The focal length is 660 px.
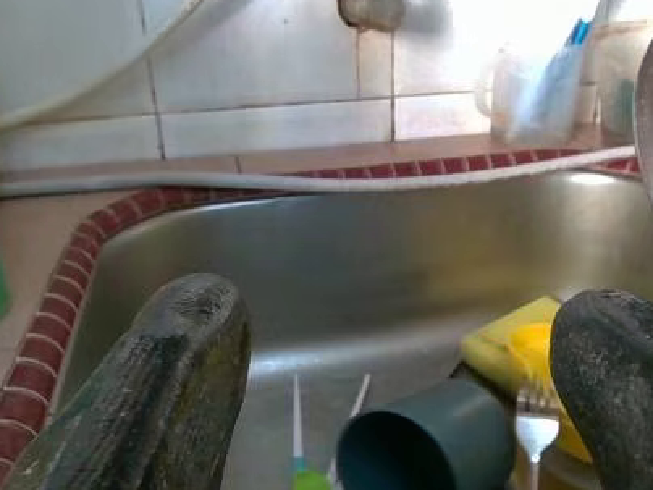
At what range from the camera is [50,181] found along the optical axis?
44.9 cm

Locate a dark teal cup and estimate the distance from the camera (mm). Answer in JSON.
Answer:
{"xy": [424, 464], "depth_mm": 347}

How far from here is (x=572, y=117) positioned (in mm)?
514

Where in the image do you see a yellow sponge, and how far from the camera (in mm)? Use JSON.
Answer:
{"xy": [526, 351], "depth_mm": 429}

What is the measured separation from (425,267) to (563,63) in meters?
0.19

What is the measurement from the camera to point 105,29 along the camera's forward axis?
0.48 m

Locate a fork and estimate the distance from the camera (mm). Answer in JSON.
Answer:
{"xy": [532, 437], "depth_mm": 385}

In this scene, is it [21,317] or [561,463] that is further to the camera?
[561,463]

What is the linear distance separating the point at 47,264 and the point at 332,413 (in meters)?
0.22

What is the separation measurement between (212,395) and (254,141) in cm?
46.3

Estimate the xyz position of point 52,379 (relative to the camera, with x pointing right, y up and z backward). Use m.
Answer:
(-0.112, -0.055, -0.270)

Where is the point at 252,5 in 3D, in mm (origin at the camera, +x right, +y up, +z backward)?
(-55, 179, -493)

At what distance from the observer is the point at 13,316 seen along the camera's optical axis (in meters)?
0.30

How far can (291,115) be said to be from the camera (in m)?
0.53

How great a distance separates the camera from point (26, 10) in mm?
464

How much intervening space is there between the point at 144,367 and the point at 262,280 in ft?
1.34

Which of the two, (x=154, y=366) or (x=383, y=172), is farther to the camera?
(x=383, y=172)

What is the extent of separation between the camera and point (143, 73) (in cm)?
49.6

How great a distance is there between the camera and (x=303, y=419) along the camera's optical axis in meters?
0.46

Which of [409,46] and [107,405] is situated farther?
[409,46]
